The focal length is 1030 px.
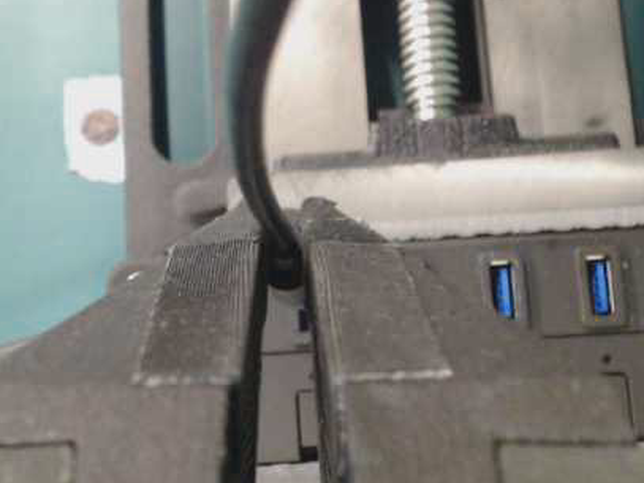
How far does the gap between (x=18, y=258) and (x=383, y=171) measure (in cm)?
10.9

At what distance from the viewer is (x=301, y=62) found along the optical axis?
25.5cm

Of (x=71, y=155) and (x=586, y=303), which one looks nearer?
(x=586, y=303)

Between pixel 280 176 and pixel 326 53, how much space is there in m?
0.045

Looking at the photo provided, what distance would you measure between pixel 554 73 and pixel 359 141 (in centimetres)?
5.1

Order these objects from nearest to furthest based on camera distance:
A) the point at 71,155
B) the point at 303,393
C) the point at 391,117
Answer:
the point at 303,393, the point at 391,117, the point at 71,155

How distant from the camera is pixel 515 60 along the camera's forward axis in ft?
0.837

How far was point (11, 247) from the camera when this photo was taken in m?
0.274

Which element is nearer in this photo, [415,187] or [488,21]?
[415,187]

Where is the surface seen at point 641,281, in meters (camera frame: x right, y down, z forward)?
(0.067, 0.008, 0.219)

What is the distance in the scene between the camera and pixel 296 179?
225mm

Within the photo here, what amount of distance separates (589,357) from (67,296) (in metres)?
0.135

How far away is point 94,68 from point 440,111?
0.337ft

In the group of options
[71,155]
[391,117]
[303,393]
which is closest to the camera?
[303,393]

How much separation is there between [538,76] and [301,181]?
0.070 m

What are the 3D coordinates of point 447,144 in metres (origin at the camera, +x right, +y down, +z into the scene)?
(0.028, -0.022, 0.231)

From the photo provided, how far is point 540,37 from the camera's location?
0.256 metres

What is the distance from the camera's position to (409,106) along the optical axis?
0.795 ft

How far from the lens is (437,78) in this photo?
239 millimetres

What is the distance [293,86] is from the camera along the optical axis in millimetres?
253

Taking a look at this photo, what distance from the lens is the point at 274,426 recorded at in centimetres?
21.2

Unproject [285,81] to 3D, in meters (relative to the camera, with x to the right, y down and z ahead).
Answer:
(-0.009, -0.040, 0.254)

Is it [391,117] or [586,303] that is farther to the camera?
[391,117]
